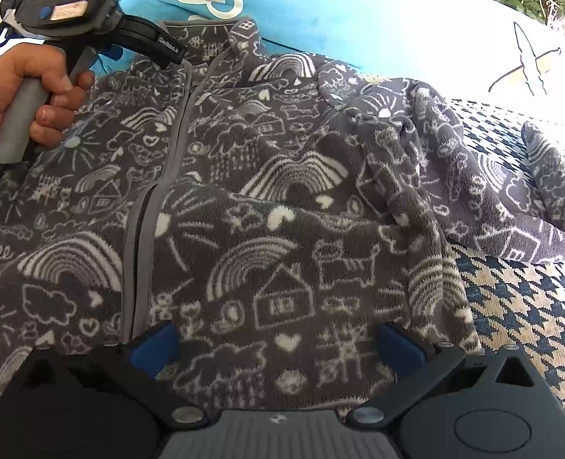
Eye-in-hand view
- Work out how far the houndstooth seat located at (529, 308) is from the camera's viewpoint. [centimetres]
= 14.9
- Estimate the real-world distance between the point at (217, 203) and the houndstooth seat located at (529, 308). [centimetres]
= 21.1
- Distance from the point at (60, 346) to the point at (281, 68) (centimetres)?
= 31.7
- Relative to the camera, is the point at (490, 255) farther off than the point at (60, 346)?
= yep
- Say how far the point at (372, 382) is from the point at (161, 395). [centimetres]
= 9.6
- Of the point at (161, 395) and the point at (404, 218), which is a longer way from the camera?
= point at (404, 218)
